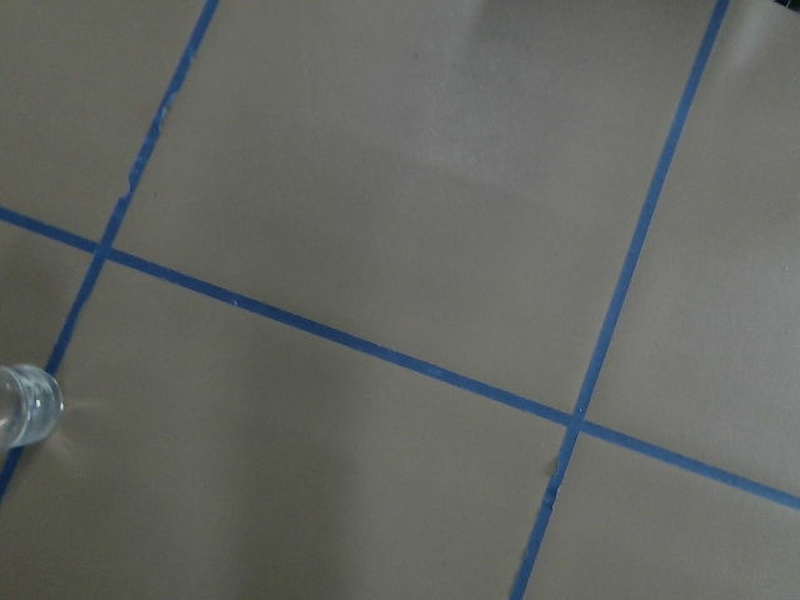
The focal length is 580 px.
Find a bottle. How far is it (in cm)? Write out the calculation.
Location: (31, 403)
Edges: (31, 365), (31, 443)
Size in the image = 443 - 365 = 78 px
Physical size ~ 5.7 cm
Depth = focal length * physical size / size in the image = 580 * 5.7 / 78 = 42.4 cm
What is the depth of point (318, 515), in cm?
45.1
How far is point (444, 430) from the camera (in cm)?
46.1
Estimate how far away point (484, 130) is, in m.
0.480
